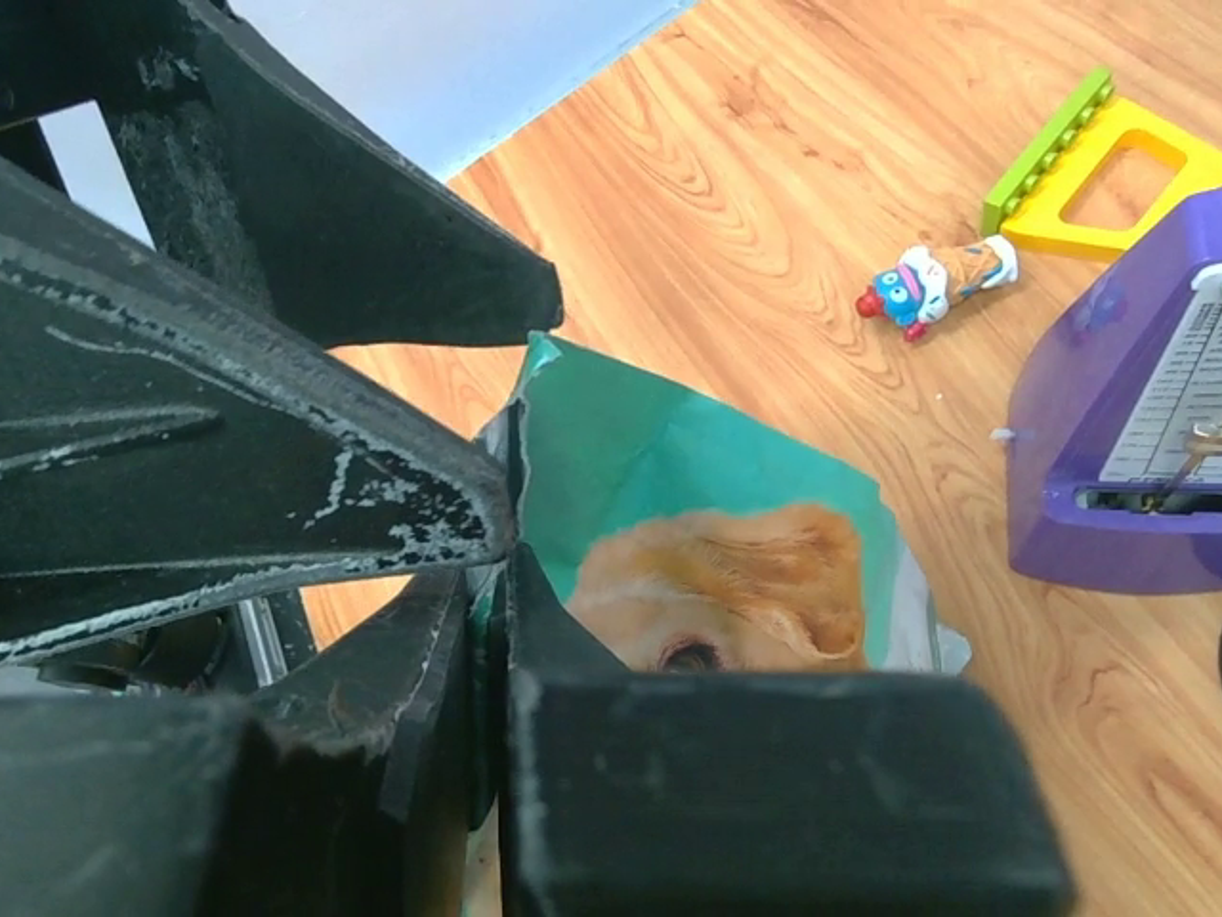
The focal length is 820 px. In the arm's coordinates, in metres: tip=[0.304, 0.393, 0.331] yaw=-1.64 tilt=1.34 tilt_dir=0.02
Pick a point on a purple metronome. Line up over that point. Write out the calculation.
Purple metronome: pixel (1179, 373)
Spot straight below the gripper: (487, 552)
Gap right in the picture ≈ 0.174 m
Gap up in the picture ≈ 0.088 m
Picture right, in the arm's axes = (cos(yaw), sin(yaw)) = (cos(-1.64), sin(-1.64)) = (-0.069, -0.998)
Picture up, in the arm's axes = (-sin(yaw), cos(yaw)) = (0.998, -0.069)
Move = gap right * picture right + gap up * picture up = 0.174 * (-0.069, -0.998) + 0.088 * (0.998, -0.069) = (0.076, -0.180) m
New position = tip + move = (0.304, 0.393) + (0.076, -0.180) = (0.380, 0.213) m
Distance to move = sqrt(0.076^2 + (-0.180)^2) = 0.195 m
Lined up already (within 0.02 m)? 0.195 >= 0.02, so no
